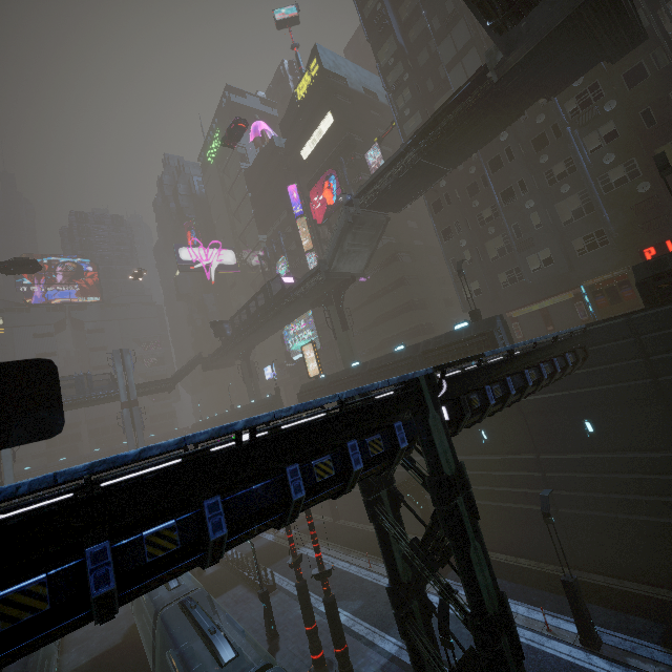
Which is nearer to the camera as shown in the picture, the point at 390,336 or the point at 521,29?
the point at 521,29

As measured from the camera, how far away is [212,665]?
13492mm

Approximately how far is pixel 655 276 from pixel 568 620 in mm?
15379

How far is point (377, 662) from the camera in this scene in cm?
1530

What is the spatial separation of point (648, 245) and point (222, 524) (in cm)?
2984

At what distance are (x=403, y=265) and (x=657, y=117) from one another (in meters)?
22.5

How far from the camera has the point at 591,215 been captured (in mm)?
24547

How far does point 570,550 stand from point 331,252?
27216 millimetres

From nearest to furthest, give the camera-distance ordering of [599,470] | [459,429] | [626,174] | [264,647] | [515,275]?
[459,429], [599,470], [264,647], [626,174], [515,275]

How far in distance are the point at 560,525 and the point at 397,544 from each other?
14004 millimetres

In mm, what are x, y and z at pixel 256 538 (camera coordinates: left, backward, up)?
(8228, -34875, -20979)

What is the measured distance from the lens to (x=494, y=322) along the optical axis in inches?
807

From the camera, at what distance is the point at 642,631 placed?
43.5ft

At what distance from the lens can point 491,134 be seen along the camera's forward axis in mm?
23094

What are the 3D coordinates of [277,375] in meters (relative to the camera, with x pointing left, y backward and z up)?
(12.45, -71.81, -8.42)

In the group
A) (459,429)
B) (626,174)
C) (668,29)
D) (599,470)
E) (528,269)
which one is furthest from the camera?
(668,29)

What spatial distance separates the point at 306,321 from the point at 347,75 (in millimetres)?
35274

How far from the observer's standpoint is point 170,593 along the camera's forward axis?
20.6m

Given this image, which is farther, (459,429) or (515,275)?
(515,275)

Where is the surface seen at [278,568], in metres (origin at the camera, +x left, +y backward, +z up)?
(4.58, -26.89, -18.61)

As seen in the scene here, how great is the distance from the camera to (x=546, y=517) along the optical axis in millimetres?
14102

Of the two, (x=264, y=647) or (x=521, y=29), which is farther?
(x=264, y=647)

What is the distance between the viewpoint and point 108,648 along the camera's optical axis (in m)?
24.3
